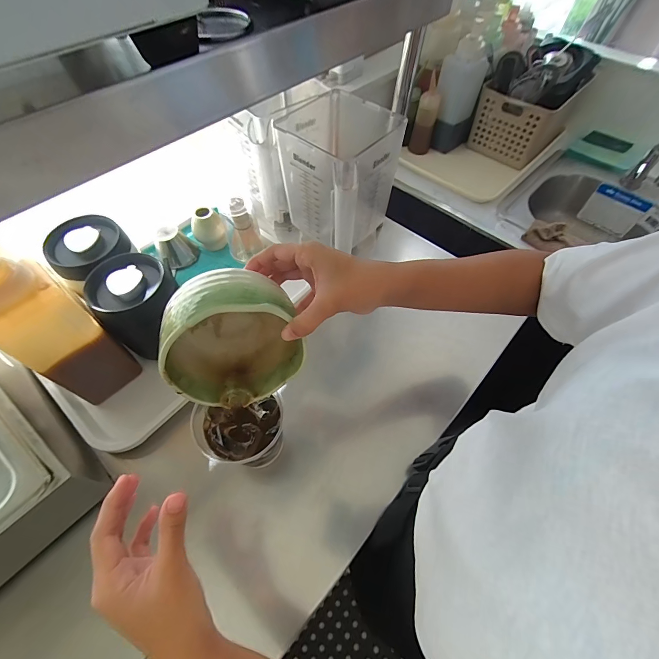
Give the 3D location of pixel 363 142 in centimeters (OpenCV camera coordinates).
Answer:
(5.6, -30.6, 54.0)

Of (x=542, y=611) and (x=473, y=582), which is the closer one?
(x=542, y=611)

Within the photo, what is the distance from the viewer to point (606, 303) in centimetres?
25.9

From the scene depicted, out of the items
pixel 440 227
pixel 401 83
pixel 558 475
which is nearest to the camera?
pixel 558 475

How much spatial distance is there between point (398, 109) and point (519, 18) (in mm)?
538

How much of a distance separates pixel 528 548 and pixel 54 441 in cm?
51.0

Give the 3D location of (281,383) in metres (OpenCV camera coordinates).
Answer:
(-0.047, 0.053, 0.323)

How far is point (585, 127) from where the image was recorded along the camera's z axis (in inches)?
31.03

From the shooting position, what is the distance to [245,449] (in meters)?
0.340

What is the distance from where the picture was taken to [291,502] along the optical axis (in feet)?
2.450

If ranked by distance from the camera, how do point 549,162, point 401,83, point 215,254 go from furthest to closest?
point 549,162
point 215,254
point 401,83

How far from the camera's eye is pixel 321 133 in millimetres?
533

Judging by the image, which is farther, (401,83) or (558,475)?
(401,83)

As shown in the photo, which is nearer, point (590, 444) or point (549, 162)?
point (590, 444)

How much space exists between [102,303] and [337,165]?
1.106 feet

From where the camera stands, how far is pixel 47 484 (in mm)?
330

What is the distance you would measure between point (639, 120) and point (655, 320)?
883 millimetres

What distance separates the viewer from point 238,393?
327 mm

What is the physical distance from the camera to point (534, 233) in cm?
65.4

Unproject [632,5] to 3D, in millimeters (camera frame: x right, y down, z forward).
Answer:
(1385, -1484, 1511)

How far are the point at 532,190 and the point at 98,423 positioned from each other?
968 mm

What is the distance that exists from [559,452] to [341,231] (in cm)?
36.2

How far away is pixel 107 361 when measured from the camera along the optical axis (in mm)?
422
